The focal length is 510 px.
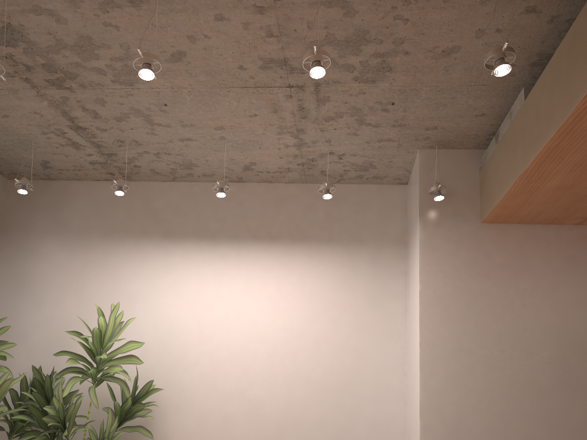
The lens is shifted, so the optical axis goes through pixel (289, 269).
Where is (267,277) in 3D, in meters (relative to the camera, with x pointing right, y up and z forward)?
(-0.20, -0.08, 4.61)

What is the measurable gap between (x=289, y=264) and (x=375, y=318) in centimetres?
91

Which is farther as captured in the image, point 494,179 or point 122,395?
point 122,395

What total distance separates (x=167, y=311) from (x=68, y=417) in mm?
1268

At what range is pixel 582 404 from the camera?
3434mm

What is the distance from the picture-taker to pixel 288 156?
424 cm

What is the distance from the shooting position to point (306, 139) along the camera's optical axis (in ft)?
12.9

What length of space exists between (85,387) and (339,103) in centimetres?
328

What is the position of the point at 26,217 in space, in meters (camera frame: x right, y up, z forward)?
(-2.61, 0.51, 5.00)

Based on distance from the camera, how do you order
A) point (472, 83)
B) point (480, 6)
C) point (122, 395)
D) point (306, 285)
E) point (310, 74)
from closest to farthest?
point (310, 74)
point (480, 6)
point (472, 83)
point (122, 395)
point (306, 285)

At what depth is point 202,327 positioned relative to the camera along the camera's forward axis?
4559 millimetres

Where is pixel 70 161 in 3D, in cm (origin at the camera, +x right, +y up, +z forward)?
(-199, 98, 460)

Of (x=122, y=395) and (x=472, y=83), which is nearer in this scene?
(x=472, y=83)

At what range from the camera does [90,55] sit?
10.1 ft

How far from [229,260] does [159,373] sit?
119cm

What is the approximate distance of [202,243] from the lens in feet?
15.6

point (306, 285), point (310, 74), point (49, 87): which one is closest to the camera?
point (310, 74)

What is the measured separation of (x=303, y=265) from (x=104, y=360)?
186 cm

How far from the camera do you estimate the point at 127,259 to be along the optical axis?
4.79 meters

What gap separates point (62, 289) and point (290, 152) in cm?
252

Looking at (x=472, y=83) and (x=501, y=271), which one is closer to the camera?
(x=472, y=83)

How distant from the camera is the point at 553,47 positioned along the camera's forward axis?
2.76 m

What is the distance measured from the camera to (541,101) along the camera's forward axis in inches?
105
